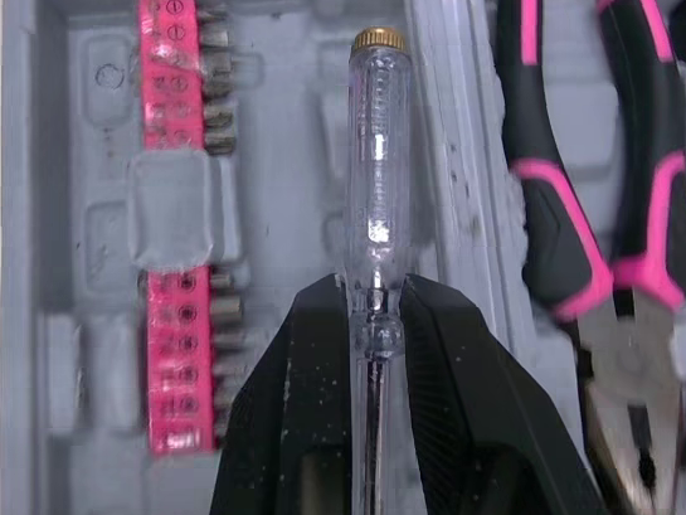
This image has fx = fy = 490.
[INFO] the spot at pixel [585, 9] distance from lens (inches): 6.1
[INFO] the spot at pixel [220, 192] distance to camera (inches): 5.1
[INFO] estimated depth of the spot at pixel [594, 438] (inches): 5.2
[INFO] the spot at pixel [585, 9] / the spot at pixel [640, 500] distance (inches): 5.7
